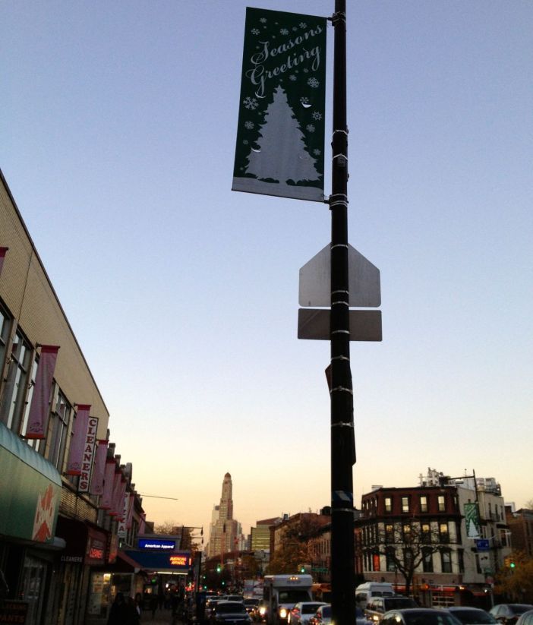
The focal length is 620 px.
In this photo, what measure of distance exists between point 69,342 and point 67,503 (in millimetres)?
5948

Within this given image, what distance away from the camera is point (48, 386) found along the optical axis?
17.1m

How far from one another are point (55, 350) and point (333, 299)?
13.6m

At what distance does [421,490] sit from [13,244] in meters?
69.5

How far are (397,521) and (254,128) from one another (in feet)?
249

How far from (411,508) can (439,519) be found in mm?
3461

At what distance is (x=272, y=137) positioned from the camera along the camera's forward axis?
688 centimetres

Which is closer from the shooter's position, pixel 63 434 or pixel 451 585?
pixel 63 434

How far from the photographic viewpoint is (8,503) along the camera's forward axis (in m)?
13.0

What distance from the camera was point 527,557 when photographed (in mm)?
70812

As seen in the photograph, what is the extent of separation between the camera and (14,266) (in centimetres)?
1548

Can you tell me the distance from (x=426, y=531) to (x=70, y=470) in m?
52.9

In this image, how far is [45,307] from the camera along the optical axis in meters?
18.8

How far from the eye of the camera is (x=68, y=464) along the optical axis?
898 inches

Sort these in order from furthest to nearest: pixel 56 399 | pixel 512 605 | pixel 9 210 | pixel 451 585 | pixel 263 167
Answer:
pixel 451 585 → pixel 512 605 → pixel 56 399 → pixel 9 210 → pixel 263 167

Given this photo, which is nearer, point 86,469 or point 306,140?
point 306,140

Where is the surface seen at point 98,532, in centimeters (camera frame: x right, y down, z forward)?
(-634, 830, 2348)

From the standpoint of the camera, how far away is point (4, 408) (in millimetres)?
15906

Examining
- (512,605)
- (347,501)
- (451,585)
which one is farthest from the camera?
(451,585)

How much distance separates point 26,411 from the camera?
17703 mm

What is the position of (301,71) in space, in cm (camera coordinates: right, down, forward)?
(42, -284, 733)

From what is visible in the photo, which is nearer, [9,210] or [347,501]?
[347,501]

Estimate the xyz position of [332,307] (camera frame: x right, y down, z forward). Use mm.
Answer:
(603, -42, 5715)
